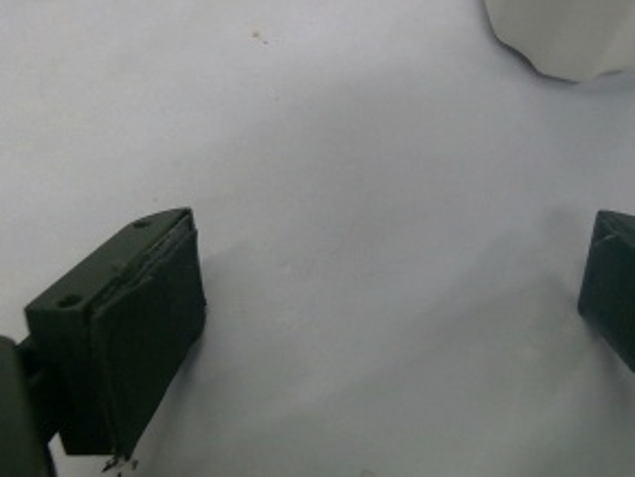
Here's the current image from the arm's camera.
<question>How much farther from the viewer is the surface at 337,207 than the surface at 117,260, in cm? Answer in a sentence.</question>
<answer>The camera's distance to the surface at 337,207 is greater than its distance to the surface at 117,260 by 3.9 centimetres.</answer>
<question>How far off is the surface at 361,447 from whoever took this picture, in cm? Answer in a sentence.</question>
<answer>The surface at 361,447 appears at a camera distance of 9.1 centimetres.</answer>
<question>The surface at 625,398 from the surface at 361,447, distance, in cm? Answer in a sentence.</question>
<answer>The vector from the surface at 625,398 to the surface at 361,447 has a length of 5.4 centimetres.</answer>
